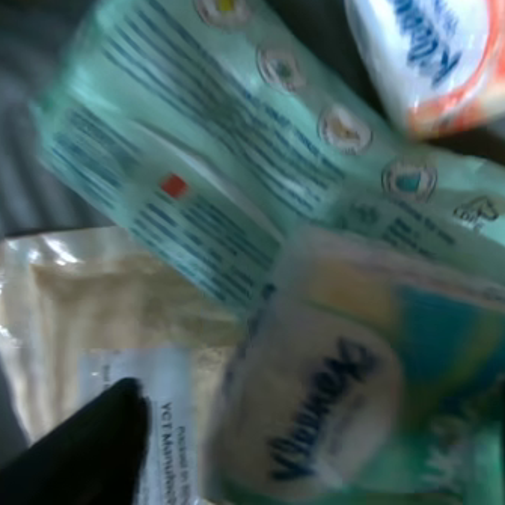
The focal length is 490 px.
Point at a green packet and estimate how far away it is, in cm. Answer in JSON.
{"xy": [214, 140], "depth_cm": 11.5}
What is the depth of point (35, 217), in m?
0.154
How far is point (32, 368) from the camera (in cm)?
15.4
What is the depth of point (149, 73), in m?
0.111
